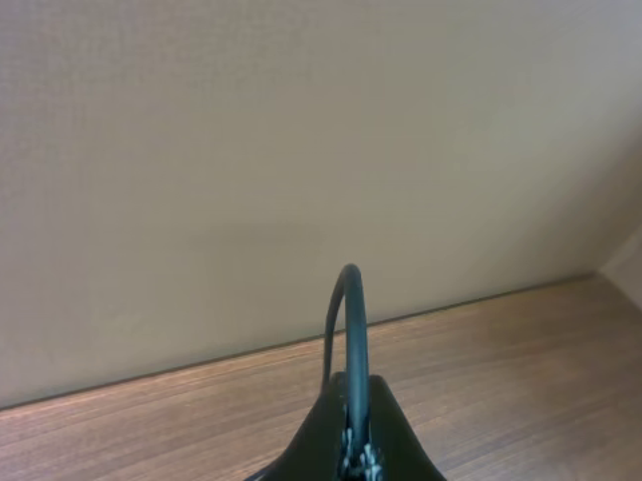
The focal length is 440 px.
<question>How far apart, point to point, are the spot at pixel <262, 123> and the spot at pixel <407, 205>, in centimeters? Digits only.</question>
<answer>22.6</answer>
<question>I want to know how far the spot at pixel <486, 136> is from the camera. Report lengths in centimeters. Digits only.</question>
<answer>50.6</answer>
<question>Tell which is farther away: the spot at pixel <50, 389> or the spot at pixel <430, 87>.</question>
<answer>spot at pixel <50, 389></answer>
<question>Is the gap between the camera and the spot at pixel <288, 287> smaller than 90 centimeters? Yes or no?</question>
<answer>yes</answer>
